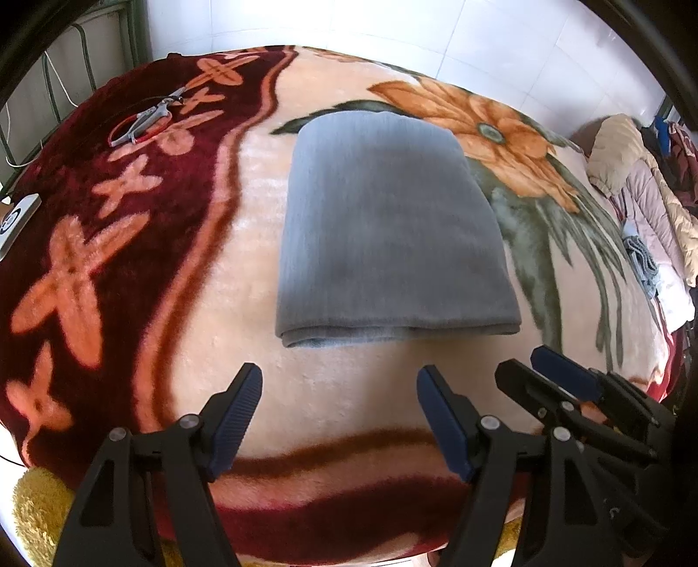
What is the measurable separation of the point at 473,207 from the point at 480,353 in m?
0.11

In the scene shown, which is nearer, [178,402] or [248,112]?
[178,402]

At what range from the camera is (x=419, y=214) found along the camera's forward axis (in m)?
0.17

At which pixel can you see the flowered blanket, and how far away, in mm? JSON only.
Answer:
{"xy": [349, 393], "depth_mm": 151}

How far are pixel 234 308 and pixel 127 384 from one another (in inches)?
3.66

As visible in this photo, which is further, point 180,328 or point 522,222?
point 522,222

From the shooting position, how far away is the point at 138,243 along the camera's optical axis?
173 mm

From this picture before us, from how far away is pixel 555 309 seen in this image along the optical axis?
0.20 meters

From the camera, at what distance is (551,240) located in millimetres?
246

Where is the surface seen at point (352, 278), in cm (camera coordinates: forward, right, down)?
(14.6, 0.8, -1.2)

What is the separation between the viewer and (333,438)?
138 millimetres

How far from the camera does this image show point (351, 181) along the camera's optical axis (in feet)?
0.56

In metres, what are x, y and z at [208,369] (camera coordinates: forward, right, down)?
(0.144, -0.078, 0.042)

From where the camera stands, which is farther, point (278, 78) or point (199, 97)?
point (278, 78)

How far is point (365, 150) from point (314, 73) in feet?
1.24

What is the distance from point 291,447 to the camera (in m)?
0.13

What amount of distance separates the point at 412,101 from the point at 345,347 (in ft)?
1.62

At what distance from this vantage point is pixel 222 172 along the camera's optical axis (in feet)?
0.74
